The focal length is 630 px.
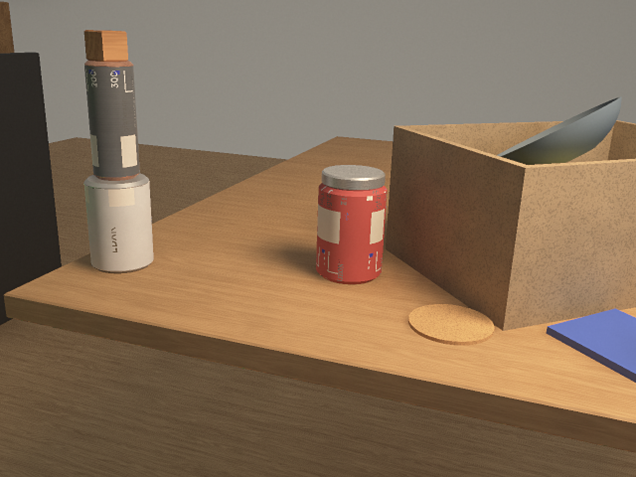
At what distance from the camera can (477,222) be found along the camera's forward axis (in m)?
0.668

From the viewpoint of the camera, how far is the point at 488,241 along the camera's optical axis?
25.71 inches

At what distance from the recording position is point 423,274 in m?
0.781

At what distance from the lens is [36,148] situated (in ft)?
8.190

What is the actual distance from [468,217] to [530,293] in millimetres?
104

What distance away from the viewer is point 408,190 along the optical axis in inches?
31.35

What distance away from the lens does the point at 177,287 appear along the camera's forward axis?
0.724 metres

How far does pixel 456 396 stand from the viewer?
1.792 feet

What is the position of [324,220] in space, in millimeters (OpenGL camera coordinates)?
(8, 21, -733)

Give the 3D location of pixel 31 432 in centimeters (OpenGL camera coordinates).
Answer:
(-82.6, -56.0, -182.5)

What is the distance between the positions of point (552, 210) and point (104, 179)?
495 mm

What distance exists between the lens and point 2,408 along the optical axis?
6.337 feet

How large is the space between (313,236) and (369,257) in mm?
193

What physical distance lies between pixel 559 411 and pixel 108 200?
20.48 inches

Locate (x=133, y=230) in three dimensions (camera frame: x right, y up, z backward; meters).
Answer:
(-0.217, 0.010, -0.745)

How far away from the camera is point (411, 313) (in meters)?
0.667

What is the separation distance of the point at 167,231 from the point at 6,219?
69.72 inches
